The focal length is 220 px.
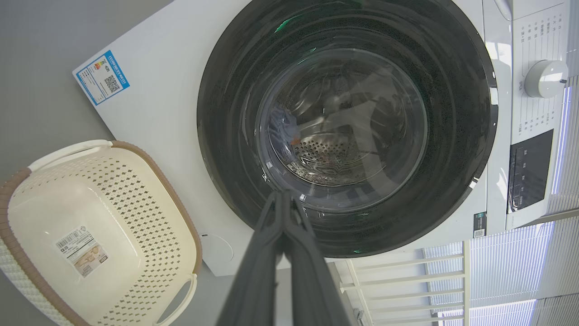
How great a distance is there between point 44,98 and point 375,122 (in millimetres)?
567

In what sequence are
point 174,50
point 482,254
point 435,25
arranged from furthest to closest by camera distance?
point 482,254, point 174,50, point 435,25

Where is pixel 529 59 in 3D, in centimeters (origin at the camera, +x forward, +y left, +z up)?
(28.9, -34.1, 13.9)

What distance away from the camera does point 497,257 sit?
120.7cm

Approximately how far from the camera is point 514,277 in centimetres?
125.5

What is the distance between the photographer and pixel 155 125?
41.0 cm

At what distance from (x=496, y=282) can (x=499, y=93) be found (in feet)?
5.282

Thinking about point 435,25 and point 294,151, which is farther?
point 294,151

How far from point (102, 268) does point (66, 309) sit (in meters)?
0.159

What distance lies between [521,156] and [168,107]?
0.617 meters

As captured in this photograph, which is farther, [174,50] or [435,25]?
[174,50]

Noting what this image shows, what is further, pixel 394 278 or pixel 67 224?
pixel 394 278

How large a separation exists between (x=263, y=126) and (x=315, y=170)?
0.136m

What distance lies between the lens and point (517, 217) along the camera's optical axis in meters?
0.412

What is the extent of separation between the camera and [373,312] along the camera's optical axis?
1.363 metres

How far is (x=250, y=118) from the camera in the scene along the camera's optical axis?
36.9 centimetres

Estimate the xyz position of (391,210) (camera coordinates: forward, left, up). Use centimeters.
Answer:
(39.6, -18.7, -9.5)

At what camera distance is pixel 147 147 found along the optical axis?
0.435m

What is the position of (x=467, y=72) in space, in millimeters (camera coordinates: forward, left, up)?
(276, -231, 111)

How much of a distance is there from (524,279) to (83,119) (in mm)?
2183

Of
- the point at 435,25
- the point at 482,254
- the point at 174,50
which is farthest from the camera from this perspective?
the point at 482,254

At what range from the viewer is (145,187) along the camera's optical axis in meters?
0.404

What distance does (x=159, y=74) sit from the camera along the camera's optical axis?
1.207ft
